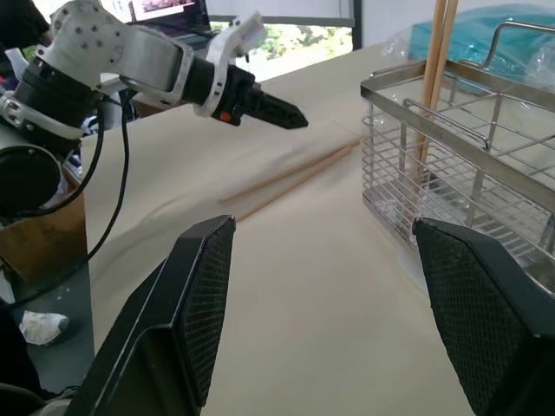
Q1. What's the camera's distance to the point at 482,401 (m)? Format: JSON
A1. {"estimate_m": 0.066}

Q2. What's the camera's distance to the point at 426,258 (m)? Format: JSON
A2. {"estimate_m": 0.095}

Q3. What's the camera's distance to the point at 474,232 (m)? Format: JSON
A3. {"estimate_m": 0.081}

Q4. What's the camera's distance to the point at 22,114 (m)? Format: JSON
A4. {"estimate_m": 0.278}

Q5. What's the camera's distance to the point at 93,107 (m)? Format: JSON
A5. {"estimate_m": 0.311}

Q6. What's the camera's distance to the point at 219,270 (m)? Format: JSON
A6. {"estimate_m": 0.081}

